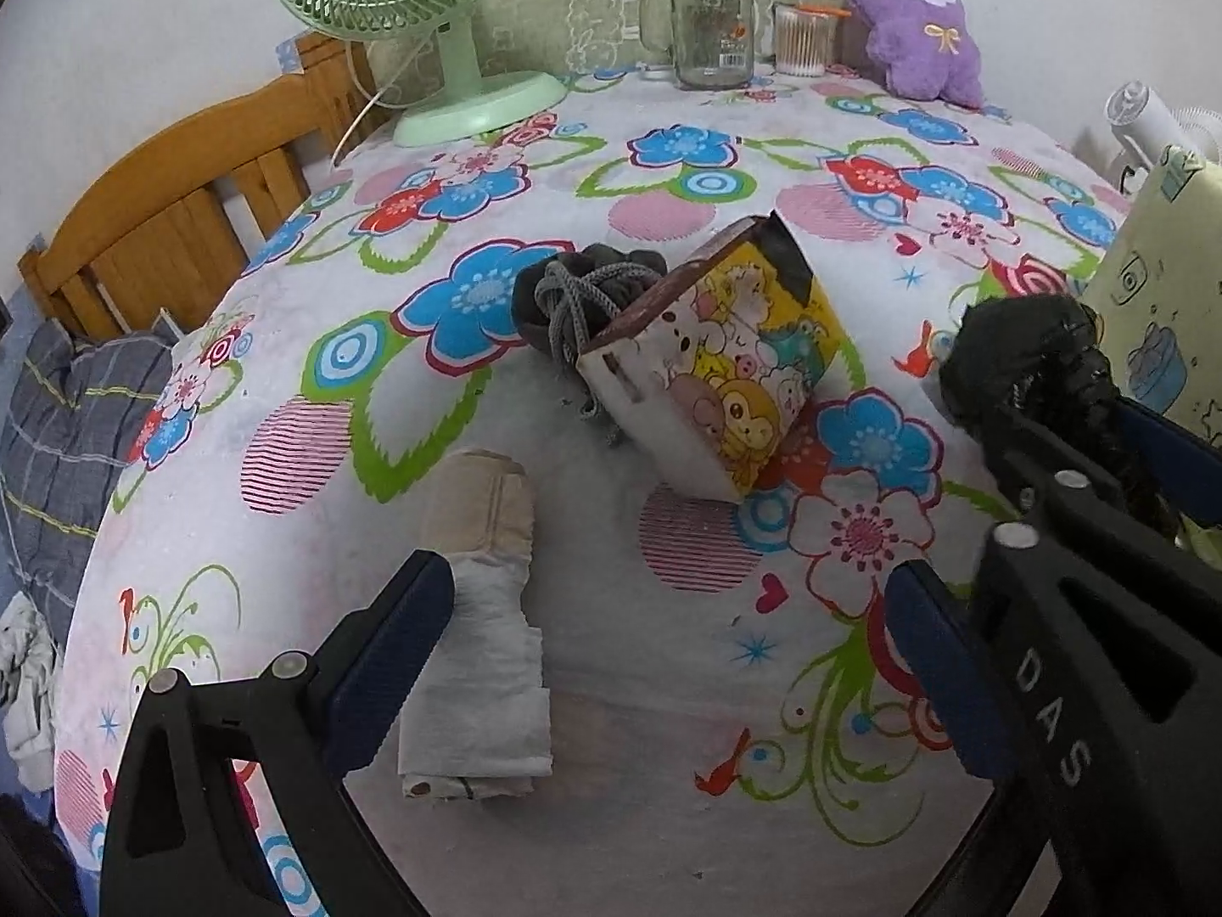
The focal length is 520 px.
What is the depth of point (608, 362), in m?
0.120
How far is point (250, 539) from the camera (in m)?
0.138
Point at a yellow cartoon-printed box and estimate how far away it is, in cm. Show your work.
Pixel: (714, 362)
Opposite edges: (663, 278), (789, 428)
Size in the image = sqrt((789 - 663)^2 + (428 - 278)^2) = 196 px
Actual size: about 5.1 cm
Distance from the camera = focal length * actual size / size in the image = 520 * 5.1 / 196 = 13.5 cm
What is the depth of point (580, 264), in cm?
16.4
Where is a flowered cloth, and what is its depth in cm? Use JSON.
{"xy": [752, 754], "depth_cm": 9.8}
